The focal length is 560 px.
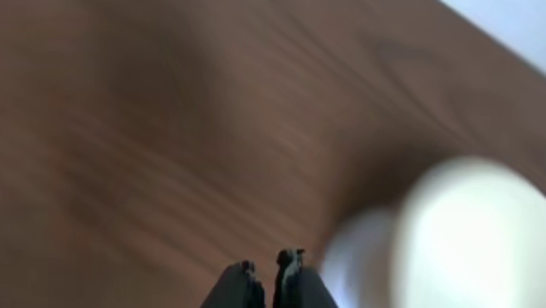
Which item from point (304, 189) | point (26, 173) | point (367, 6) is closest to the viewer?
point (26, 173)

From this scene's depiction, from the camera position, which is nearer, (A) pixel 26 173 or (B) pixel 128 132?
(A) pixel 26 173

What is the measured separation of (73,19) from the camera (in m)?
0.36

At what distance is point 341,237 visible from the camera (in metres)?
0.41

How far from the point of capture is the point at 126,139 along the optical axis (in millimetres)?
353

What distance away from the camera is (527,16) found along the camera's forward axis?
556 millimetres

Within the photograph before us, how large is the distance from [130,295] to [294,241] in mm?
117

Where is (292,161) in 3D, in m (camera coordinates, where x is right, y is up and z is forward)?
(0.014, -0.005, 0.410)

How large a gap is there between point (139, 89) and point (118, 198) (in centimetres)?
7.4

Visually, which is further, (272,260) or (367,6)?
(367,6)

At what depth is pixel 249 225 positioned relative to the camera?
0.38m

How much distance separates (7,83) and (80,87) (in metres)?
0.04

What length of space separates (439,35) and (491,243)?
22.7 centimetres

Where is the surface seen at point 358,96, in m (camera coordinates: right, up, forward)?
(0.071, 0.048, 0.462)

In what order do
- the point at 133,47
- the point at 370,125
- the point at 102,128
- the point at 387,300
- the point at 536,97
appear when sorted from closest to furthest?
the point at 387,300 < the point at 102,128 < the point at 133,47 < the point at 370,125 < the point at 536,97

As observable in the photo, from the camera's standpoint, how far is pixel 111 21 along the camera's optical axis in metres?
0.37

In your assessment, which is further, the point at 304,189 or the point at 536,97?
the point at 536,97

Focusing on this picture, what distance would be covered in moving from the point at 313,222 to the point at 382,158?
3.54 inches

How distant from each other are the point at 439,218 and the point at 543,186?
206mm

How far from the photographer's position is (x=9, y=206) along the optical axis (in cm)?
30.9

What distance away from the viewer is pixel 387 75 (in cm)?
48.7

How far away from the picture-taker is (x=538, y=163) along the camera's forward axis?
0.55 m

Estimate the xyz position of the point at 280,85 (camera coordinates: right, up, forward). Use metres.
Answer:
(0.006, 0.053, 0.425)
